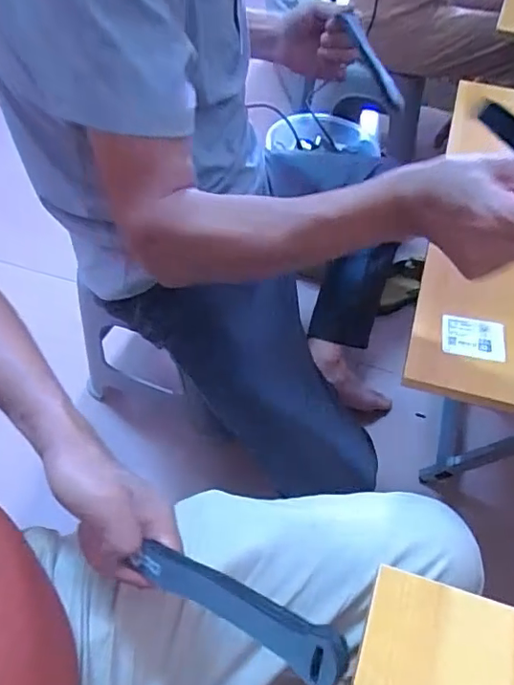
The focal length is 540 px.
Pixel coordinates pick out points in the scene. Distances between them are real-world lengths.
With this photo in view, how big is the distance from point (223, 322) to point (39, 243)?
49.68 inches

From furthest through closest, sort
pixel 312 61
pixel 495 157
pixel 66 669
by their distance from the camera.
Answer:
pixel 312 61 > pixel 495 157 > pixel 66 669

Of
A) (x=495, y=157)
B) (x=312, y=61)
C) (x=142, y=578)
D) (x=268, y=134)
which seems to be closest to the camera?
(x=142, y=578)

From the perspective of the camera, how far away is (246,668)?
1.360ft

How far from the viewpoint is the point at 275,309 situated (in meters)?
0.682

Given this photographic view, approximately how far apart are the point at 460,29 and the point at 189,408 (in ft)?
3.508

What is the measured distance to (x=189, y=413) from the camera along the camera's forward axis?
939 millimetres

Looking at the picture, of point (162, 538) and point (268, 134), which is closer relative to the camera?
point (162, 538)

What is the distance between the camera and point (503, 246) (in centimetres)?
38.2

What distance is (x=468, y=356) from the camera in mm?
512

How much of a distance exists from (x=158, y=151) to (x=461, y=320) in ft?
1.049

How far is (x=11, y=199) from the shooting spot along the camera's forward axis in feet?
5.562

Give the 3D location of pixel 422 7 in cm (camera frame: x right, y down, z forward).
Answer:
(36.7, -73.2, 125.0)

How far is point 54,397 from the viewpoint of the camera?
0.403 metres

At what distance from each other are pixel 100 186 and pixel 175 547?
41.0 cm

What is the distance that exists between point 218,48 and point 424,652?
1.976ft

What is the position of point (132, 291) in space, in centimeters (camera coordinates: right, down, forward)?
(-16.0, -6.4, 71.7)

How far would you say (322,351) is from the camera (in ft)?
3.135

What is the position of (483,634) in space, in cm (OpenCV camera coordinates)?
(15.3, 19.7, 34.0)

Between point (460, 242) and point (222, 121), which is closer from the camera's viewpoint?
point (460, 242)

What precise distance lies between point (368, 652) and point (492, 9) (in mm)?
1394

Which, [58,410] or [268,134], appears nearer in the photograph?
[58,410]

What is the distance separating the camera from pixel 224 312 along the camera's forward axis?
0.691 m
